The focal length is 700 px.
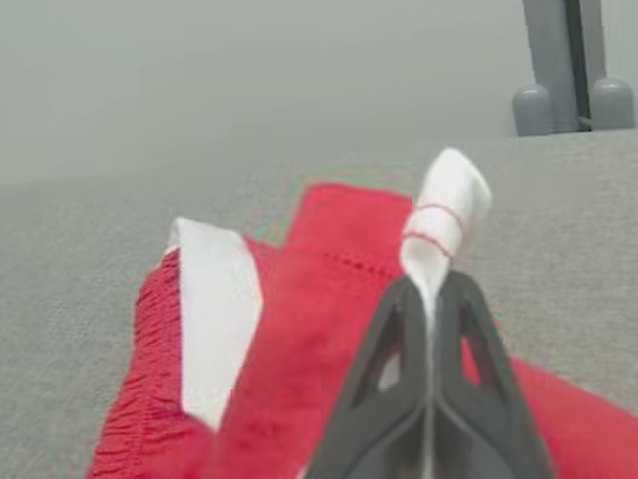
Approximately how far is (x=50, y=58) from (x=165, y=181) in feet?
1.627

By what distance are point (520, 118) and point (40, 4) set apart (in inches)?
21.26

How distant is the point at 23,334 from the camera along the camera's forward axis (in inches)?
13.31

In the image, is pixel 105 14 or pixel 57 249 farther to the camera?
pixel 105 14

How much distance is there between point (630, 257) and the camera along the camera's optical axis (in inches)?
9.72

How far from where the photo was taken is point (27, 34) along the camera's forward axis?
84.6 cm

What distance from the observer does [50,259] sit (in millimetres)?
396

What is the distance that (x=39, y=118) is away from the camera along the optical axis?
93.4 cm

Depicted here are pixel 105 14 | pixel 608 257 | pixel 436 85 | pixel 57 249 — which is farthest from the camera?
pixel 105 14

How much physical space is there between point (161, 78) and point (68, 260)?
18.68 inches

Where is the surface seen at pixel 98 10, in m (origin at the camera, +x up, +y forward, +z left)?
(0.247, 0.787, 0.235)

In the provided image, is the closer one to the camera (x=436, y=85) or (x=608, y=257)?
(x=608, y=257)

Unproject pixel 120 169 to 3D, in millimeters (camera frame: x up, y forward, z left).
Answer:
(90, 939, 252)

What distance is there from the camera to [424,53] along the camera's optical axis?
2.220 ft

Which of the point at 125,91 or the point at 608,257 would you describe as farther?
the point at 125,91

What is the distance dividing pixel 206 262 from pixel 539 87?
506mm

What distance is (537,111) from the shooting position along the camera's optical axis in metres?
0.665

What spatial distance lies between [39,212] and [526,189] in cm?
31.0

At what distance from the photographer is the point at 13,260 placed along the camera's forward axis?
0.408 metres

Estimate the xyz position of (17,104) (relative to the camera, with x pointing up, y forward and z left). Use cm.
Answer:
(17.0, 93.1, 37.4)

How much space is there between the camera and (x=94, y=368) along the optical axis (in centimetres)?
29.6

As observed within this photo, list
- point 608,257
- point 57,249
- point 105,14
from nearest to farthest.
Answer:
point 608,257
point 57,249
point 105,14

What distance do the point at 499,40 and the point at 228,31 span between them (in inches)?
11.18
